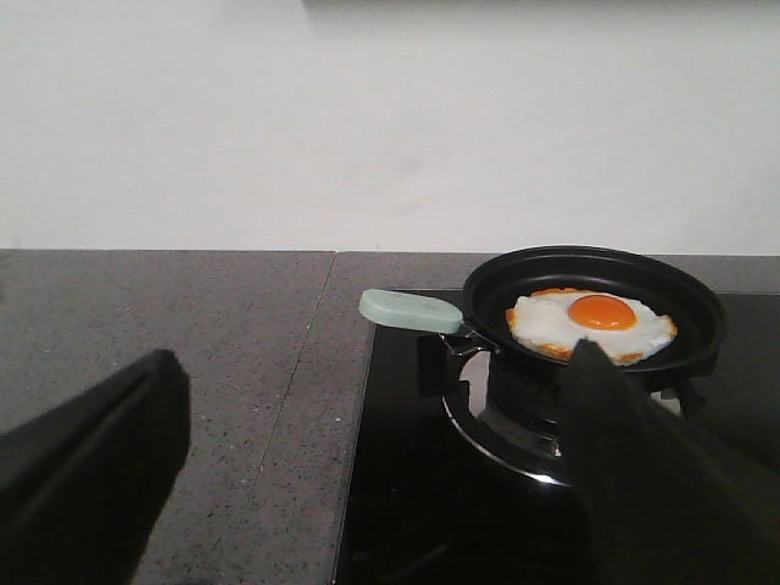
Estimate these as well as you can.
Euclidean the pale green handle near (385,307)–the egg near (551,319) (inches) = 5.0
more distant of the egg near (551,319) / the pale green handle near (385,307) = egg
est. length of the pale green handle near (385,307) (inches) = 2.5
